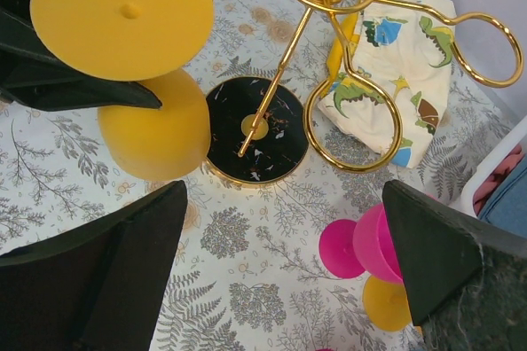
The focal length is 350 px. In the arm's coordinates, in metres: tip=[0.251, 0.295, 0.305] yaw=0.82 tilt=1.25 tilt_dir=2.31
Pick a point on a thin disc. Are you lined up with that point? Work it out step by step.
Thin disc: at (121, 10)
Going straight down, the gripper lands at: (229, 243)
Error right in the image ≈ -0.077 m
Error up in the image ≈ 0.076 m
Image right, in the arm's axes = (cos(yaw), sin(yaw)) = (cos(0.82), sin(0.82)) = (0.682, 0.731)
Image up, in the arm's axes = (-sin(yaw), cos(yaw)) = (-0.731, 0.682)
Move = error right × image right + error up × image up = -0.077 × (0.682, 0.731) + 0.076 × (-0.731, 0.682) = (-0.108, -0.004) m
Goal = tip + move = (0.251, 0.295) + (-0.108, -0.004) = (0.143, 0.291) m
Length of the move = √((-0.108)² + (-0.004)²) = 0.108 m
Lined up (within 0.02 m)? 0.108 ≥ 0.02, so no
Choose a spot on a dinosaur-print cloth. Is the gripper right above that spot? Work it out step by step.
Dinosaur-print cloth: at (403, 50)
Going straight down, the gripper lands at: (229, 243)
Error right in the image ≈ 0.238 m
Error up in the image ≈ 0.281 m
Image right, in the arm's axes = (cos(yaw), sin(yaw)) = (cos(0.82), sin(0.82)) = (0.682, 0.731)
Image up, in the arm's axes = (-sin(yaw), cos(yaw)) = (-0.731, 0.682)
Move = error right × image right + error up × image up = 0.238 × (0.682, 0.731) + 0.281 × (-0.731, 0.682) = (-0.043, 0.366) m
Goal = tip + move = (0.251, 0.295) + (-0.043, 0.366) = (0.208, 0.661) m
Length of the move = √((-0.043)² + 0.366²) = 0.369 m
Lined up (within 0.02 m)? 0.369 ≥ 0.02, so no
